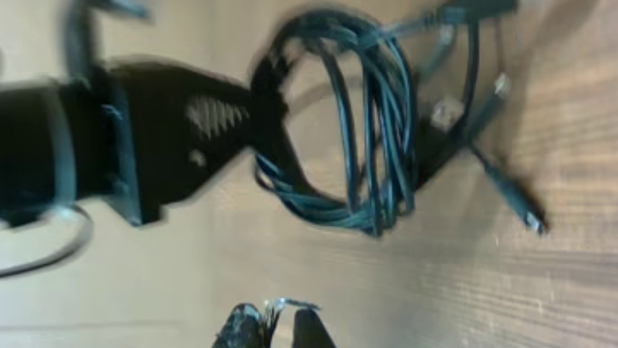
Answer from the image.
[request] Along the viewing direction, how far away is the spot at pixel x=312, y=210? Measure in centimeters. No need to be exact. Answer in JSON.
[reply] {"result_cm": 30}
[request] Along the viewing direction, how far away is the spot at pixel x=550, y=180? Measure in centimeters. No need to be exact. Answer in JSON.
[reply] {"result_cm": 24}
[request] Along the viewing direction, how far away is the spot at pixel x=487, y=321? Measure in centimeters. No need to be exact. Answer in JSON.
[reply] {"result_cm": 27}
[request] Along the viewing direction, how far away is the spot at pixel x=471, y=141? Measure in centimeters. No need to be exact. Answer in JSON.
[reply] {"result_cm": 28}
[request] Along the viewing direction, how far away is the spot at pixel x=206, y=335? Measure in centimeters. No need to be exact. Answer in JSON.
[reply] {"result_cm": 97}
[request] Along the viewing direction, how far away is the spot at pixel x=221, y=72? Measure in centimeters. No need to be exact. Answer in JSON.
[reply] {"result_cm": 92}
